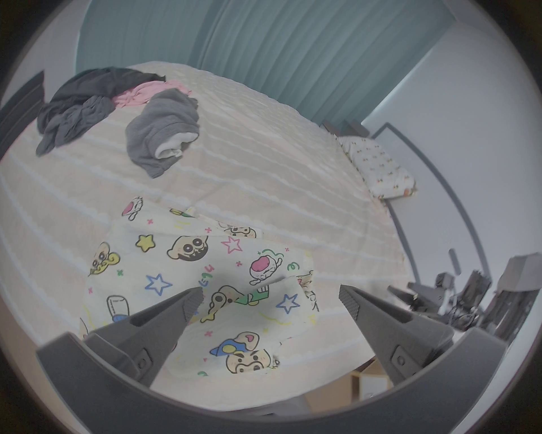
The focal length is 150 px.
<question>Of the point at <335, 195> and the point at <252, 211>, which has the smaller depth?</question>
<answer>the point at <252, 211></answer>
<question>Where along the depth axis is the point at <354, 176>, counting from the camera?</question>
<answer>76.3 centimeters</answer>
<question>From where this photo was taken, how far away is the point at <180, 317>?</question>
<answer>6.2 centimeters</answer>
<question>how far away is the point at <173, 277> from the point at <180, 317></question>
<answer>9.4 centimeters</answer>
